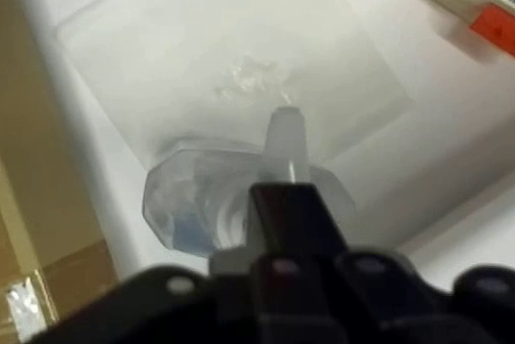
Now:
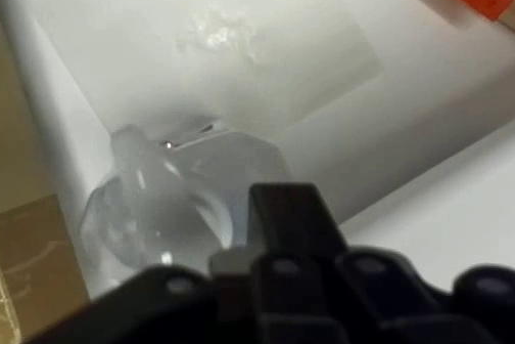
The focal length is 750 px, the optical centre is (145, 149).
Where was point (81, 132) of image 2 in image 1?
[122, 177]
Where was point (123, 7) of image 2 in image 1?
[159, 55]
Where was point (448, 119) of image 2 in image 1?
[476, 152]
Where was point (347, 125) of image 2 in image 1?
[380, 161]
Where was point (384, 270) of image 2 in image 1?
on the gripper
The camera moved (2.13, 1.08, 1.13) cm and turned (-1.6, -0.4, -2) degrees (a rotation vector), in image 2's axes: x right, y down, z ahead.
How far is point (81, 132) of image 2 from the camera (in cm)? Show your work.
In image 1: (122, 177)
Lens distortion: small
With the camera's turn undone = (122, 177) rotated by (1.6, 0.4, 2) degrees = (127, 155)
Shift in x = 127 - 81 = 46 px
Pixels from centre = 127 - 145 = -18 px
Depth = (focal length * move right - pixels from centre * move ahead) / shift = (750 * 2.13 - (-18) * 1.13) / 46 = (1597.5 - (-20.34)) / 46 = 1617.84 / 46 = 35.2 cm
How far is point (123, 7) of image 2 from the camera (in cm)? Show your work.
In image 1: (159, 55)
Lens distortion: small
With the camera's turn undone = (159, 55) rotated by (1.6, 0.4, 2) degrees = (168, 34)
Shift in x = 168 - 123 = 45 px
Pixels from centre = 168 - 145 = 23 px
Depth = (focal length * move right - pixels from centre * move ahead) / shift = (750 * 2.13 - 23 * 1.13) / 45 = (1597.5 - 25.99) / 45 = 1571.51 / 45 = 34.9 cm
